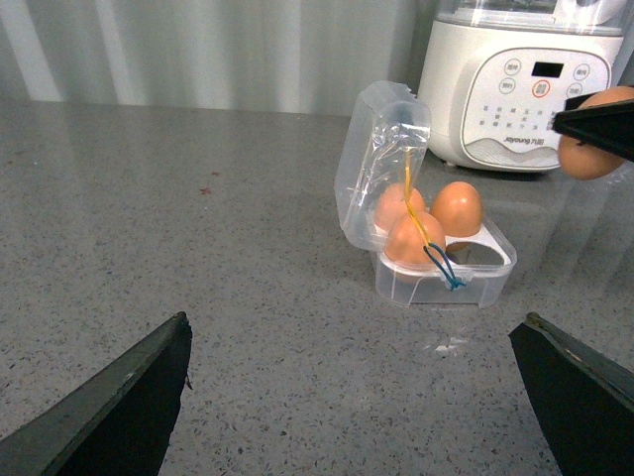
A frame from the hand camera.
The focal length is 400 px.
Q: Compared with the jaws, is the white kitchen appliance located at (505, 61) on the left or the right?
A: The answer is right.
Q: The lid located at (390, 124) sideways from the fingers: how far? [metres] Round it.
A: Probably 0.03 m right.
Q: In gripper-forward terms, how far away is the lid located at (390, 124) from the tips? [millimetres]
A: 143 mm forward.
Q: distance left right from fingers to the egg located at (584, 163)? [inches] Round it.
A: 6 in right to line up with the egg located at (584, 163).
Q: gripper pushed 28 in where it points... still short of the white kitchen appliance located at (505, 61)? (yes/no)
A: No.
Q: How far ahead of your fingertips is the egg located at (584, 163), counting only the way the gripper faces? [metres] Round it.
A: About 0.14 m.
